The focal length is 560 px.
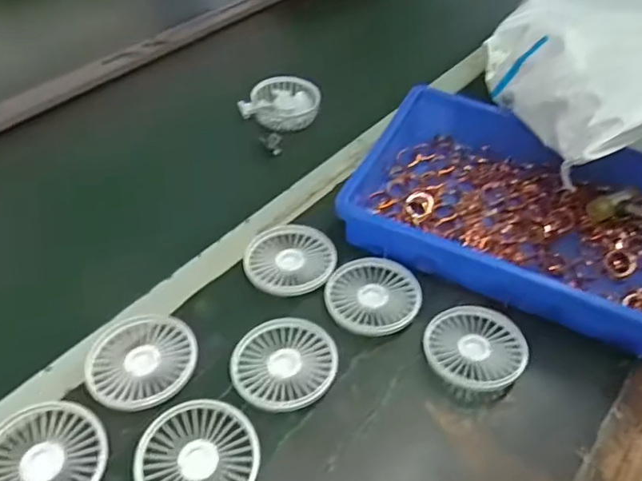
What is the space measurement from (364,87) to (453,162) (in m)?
0.23

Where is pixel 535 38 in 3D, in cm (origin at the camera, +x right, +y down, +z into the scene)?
(24.9, -23.4, 64.7)

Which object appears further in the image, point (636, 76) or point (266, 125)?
point (266, 125)

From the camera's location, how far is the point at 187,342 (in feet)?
1.60

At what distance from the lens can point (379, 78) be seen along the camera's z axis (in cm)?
82.7

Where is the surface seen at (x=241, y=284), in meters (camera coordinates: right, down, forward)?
(-0.076, 0.041, 0.537)

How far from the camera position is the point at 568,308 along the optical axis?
0.48 meters

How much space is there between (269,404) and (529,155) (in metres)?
0.42

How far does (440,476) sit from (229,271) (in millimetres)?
263

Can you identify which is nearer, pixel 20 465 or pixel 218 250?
pixel 20 465

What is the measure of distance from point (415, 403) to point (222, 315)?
18.6 centimetres

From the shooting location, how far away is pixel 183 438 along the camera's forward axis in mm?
437

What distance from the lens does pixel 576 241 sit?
0.58 meters

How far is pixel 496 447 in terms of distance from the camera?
45.4 cm

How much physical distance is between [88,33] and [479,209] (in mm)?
814

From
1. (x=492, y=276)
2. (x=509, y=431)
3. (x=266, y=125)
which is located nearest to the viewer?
(x=509, y=431)

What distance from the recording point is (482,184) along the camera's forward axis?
25.27 inches

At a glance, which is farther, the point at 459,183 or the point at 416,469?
the point at 459,183

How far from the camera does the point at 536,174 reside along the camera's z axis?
25.81 inches

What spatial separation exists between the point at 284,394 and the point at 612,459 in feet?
0.89

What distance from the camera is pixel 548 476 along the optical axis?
0.44m

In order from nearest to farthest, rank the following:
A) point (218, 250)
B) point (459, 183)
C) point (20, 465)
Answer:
point (20, 465), point (218, 250), point (459, 183)

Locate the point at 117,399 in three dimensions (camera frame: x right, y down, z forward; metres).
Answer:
(-0.162, 0.126, 0.451)
